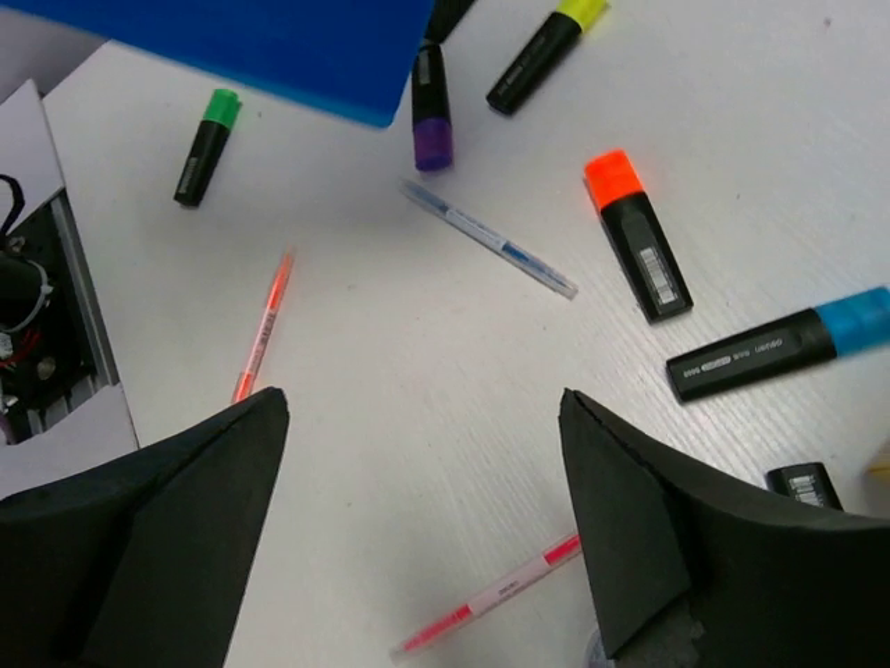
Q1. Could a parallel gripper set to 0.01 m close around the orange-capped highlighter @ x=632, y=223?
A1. No.

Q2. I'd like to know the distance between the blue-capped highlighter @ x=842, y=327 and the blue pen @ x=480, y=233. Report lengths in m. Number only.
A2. 0.202

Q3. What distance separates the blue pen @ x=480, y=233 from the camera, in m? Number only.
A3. 0.352

